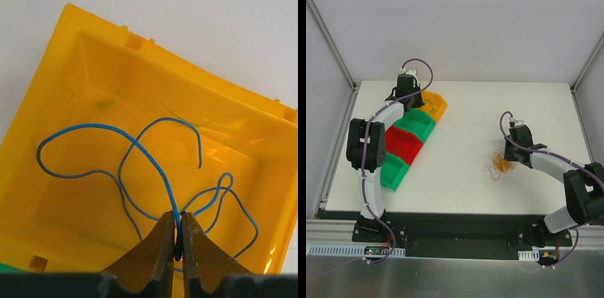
[request] What's the horizontal offset of the yellow bin at pixel (12, 186) from the tool tip in this view?
[reply] Left 0.076 m.
[request] Depth reading at the yellow bin at pixel (12, 186)?
[reply] 0.142 m.
